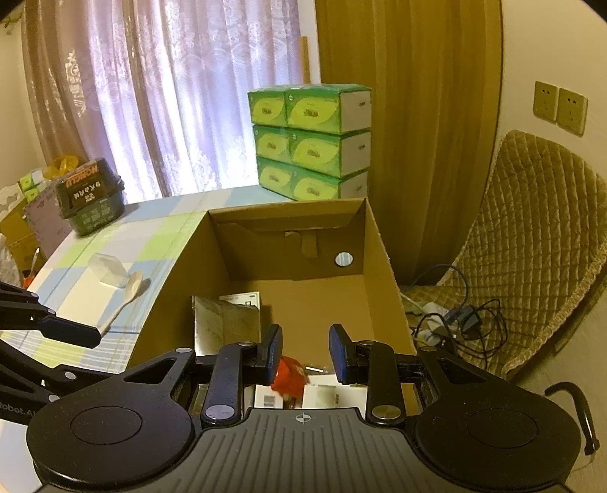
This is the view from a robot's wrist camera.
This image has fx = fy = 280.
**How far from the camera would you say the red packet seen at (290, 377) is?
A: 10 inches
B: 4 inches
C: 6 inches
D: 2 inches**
A: 10 inches

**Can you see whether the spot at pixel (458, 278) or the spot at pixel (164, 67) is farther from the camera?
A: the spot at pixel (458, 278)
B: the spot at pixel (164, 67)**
B: the spot at pixel (164, 67)

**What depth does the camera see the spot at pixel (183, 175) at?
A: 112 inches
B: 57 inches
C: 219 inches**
B: 57 inches

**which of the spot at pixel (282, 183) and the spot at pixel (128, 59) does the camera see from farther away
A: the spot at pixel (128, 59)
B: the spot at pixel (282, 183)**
A: the spot at pixel (128, 59)

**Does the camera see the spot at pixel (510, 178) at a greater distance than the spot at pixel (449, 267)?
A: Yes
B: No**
B: No

